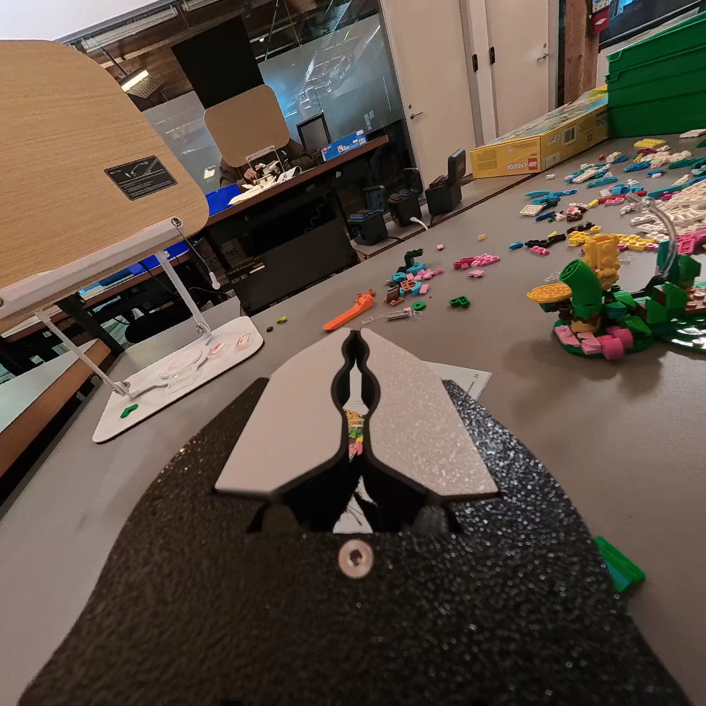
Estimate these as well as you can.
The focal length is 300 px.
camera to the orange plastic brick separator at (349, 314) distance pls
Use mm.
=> about 359 millimeters
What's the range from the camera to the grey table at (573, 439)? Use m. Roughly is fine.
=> about 0.16 meters
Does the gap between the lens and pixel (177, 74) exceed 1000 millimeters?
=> yes
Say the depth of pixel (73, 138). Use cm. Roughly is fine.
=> about 33 centimeters
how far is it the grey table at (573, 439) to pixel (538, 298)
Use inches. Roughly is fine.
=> about 4 inches
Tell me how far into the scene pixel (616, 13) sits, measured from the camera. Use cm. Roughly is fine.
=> about 329 centimeters
